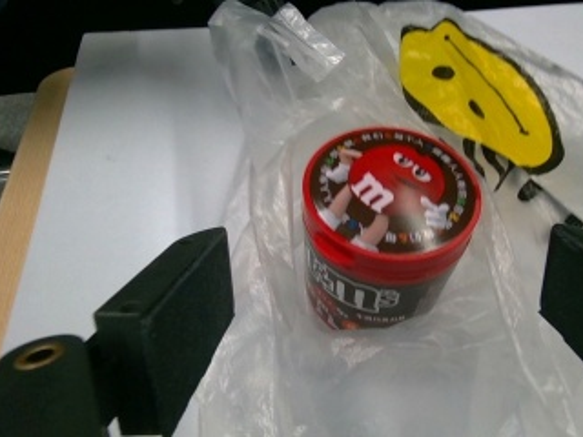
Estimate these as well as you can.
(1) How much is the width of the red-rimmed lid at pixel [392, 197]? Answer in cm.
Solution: I'd put it at 6.1 cm.
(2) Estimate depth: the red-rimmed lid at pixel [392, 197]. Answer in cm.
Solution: Its depth is about 13.5 cm.
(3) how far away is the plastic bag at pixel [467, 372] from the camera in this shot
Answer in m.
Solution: Approximately 0.177 m.
